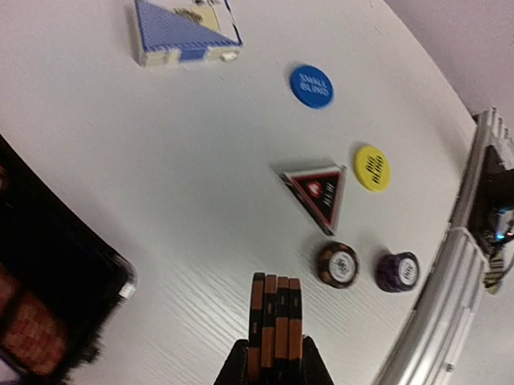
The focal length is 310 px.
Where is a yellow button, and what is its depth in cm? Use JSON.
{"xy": [372, 167], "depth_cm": 32.0}
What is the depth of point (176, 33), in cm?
23.5
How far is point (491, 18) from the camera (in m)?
0.379
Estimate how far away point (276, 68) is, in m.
0.300
